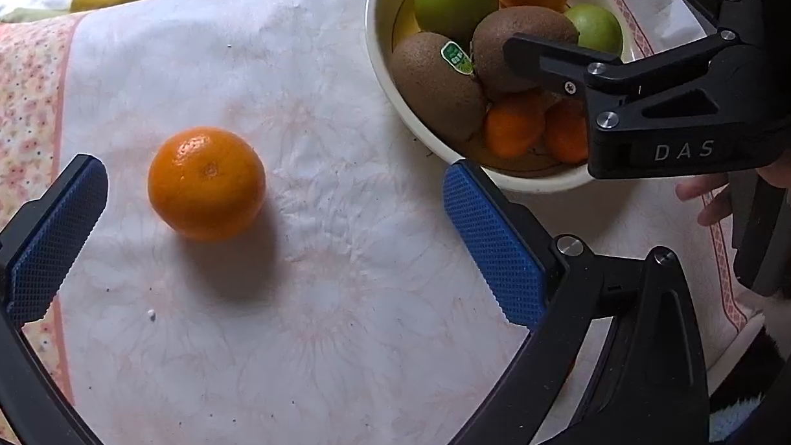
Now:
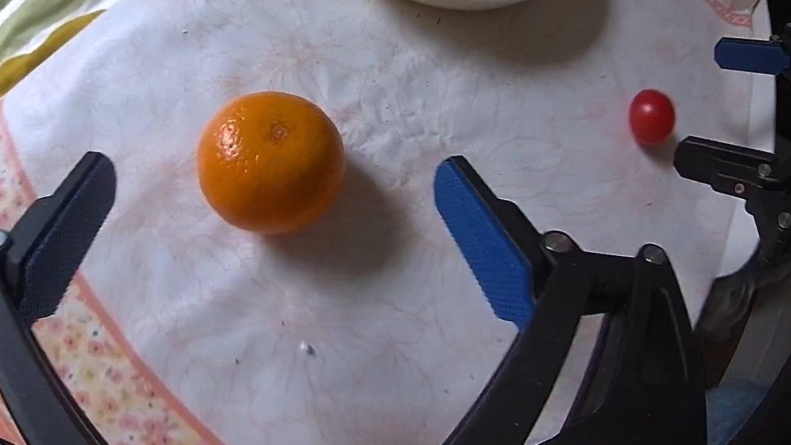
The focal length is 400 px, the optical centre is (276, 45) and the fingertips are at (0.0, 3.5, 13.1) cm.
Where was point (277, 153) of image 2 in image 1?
[197, 184]
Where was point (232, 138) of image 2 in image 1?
[184, 153]
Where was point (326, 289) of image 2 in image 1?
[191, 289]
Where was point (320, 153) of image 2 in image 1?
[228, 203]
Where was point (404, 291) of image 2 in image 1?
[238, 330]
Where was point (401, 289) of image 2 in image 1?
[237, 327]
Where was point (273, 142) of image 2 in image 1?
[200, 175]
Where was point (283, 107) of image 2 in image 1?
[228, 155]
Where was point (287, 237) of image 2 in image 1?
[188, 239]
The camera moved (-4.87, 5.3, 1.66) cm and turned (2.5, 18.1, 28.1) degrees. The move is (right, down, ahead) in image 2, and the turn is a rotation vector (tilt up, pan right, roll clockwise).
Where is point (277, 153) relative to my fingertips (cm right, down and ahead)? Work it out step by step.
Same point in image 1: (197, 184)
Lens distortion: small
With the camera's turn undone = (197, 184) rotated by (-2.5, -18.1, -28.1) degrees = (148, 273)
Shift in x = 148 − 277 = -129 px
Pixels from centre = 148 − 276 = -128 px
Depth = (focal length × move right − pixels from centre × move ahead) ÷ shift = (400 × (-4.87) − (-128) × 1.66) ÷ (-129) = (-1948 − (-212.48)) ÷ (-129) = -1735.52 ÷ (-129) = 13.5 cm
Right of the camera = (x − centre x) × depth ÷ focal length = (277 − 276) × 13.5 ÷ 400 = 0.0 cm
Down from the camera = (y − centre y) × depth ÷ focal length = (153 − 45) × 13.5 ÷ 400 = 3.6 cm
Offset = (right, down, depth) − fingertips = (0.0, 3.6, 13.5) − (0.0, 3.5, 13.1) = (0.0, 0.1, 0.4) cm
Would closing now pinch that exact spot? yes
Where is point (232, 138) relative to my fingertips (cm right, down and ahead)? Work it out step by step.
Same point in image 1: (184, 153)
Lens distortion: small
With the camera's turn undone = (184, 153) rotated by (-2.5, -18.1, -28.1) degrees = (117, 252)
Shift in x = 117 − 232 = -115 px
Pixels from centre = 117 − 276 = -159 px
Depth = (focal length × move right − pixels from centre × move ahead) ÷ shift = (400 × (-4.87) − (-159) × 1.66) ÷ (-115) = (-1948 − (-263.94)) ÷ (-115) = -1684.06 ÷ (-115) = 14.6 cm
Right of the camera = (x − centre x) × depth ÷ focal length = (232 − 276) × 14.6 ÷ 400 = -1.6 cm
Down from the camera = (y − centre y) × depth ÷ focal length = (138 − 45) × 14.6 ÷ 400 = 3.4 cm
Offset = (right, down, depth) − fingertips = (-1.6, 3.4, 14.6) − (0.0, 3.5, 13.1) = (-1.6, -0.1, 1.5) cm
Would closing now pinch that exact spot? no
